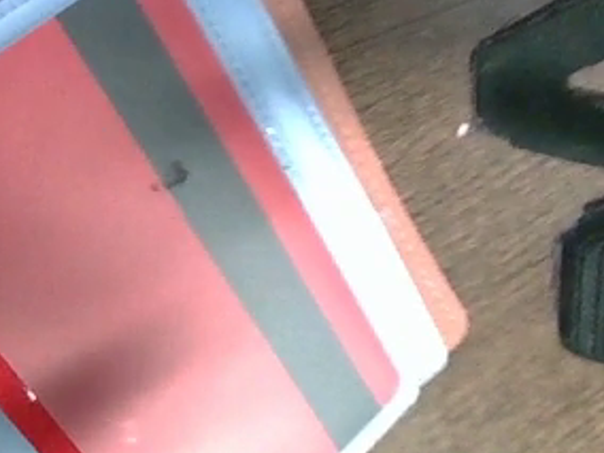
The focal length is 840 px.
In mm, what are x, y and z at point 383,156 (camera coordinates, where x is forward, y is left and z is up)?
(159, -15, 13)

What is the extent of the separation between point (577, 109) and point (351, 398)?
6.3 cm

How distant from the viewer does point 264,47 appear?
133 millimetres

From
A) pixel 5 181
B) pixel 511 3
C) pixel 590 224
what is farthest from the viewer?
pixel 511 3

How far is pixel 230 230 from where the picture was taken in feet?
0.432

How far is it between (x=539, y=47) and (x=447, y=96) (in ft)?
0.134

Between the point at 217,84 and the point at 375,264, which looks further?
the point at 375,264

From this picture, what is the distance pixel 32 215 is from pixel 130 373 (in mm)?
28

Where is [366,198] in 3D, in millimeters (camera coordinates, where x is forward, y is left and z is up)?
(150, -11, 5)

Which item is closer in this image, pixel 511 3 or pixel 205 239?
pixel 205 239

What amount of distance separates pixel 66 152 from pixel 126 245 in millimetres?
16

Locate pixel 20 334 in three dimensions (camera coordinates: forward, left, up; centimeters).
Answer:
(11.4, 3.9, -1.5)

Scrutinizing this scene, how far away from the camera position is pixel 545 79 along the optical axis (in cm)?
13.0

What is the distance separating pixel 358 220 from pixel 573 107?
4.0 cm

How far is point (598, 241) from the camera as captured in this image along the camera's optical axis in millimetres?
81

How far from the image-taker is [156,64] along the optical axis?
12.1 cm

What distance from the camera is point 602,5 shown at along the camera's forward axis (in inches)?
4.89

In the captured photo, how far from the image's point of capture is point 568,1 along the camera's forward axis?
0.125 m

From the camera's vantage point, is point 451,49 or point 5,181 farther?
point 451,49

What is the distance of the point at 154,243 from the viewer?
0.408 feet

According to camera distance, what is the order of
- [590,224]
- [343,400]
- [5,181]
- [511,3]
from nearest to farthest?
[590,224]
[5,181]
[343,400]
[511,3]

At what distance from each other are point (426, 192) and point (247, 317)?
5.1 cm

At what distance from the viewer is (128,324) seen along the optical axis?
12.3 centimetres
